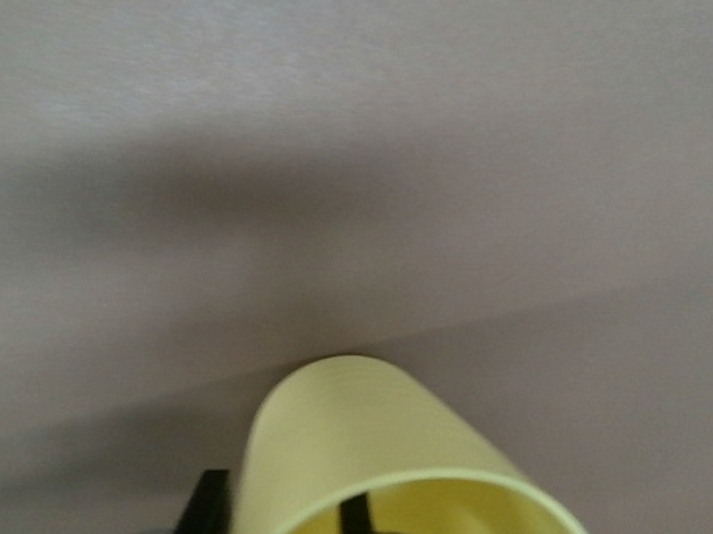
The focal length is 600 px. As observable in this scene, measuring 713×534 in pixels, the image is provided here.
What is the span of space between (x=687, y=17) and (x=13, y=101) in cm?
19.1

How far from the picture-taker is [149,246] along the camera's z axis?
167 mm

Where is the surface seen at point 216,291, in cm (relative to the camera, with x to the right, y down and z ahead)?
(-4.1, 0.7, 17.3)

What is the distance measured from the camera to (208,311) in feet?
0.573

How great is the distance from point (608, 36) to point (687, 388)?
0.404 feet

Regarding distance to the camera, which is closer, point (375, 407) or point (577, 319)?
point (375, 407)

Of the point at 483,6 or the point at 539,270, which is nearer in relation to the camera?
the point at 483,6

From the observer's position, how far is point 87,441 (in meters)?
0.177

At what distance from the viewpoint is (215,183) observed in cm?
16.7

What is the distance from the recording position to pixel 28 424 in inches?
6.77

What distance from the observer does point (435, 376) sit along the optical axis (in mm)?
195

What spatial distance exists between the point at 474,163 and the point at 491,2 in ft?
0.145

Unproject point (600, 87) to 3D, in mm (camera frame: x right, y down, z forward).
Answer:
(72, -53, 182)

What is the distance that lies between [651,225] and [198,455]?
16.1 cm

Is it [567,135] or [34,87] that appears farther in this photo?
[567,135]

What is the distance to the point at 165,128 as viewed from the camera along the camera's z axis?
16.0cm

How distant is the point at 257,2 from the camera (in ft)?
0.517
